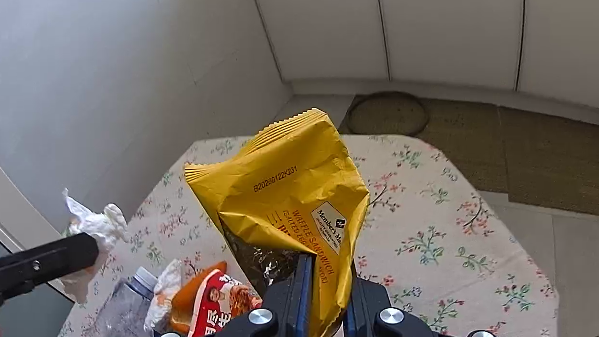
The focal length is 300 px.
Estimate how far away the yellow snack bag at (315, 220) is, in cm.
12.9
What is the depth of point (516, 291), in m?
0.237
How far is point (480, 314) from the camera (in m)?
0.231
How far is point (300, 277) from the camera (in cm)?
9.4
